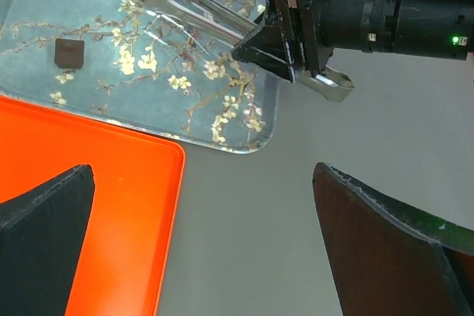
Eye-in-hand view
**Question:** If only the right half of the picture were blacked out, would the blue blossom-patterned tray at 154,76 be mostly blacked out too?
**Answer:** No.

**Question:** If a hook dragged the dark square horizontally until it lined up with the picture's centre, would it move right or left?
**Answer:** Right.

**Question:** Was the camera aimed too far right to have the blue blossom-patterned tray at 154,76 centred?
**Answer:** Yes.

